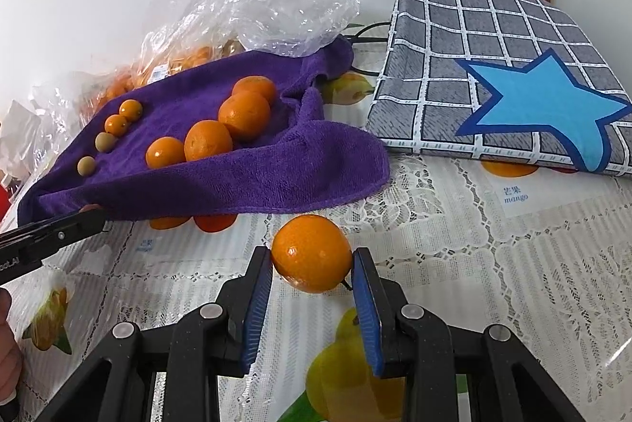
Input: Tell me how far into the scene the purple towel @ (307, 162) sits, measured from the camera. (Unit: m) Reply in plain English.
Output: The purple towel @ (307, 162) sits 0.164 m from the camera.
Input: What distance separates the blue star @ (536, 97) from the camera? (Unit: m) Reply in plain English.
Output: In this image, the depth of the blue star @ (536, 97) is roughly 0.168 m.
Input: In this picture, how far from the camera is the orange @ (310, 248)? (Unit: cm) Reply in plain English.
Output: From where the picture was taken, the orange @ (310, 248) is about 10.9 cm away.
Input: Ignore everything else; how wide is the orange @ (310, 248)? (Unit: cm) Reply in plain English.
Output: The width across the orange @ (310, 248) works out to 3.2 cm.
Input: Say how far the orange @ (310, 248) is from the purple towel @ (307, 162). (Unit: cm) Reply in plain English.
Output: The distance of the orange @ (310, 248) from the purple towel @ (307, 162) is about 6.5 cm.
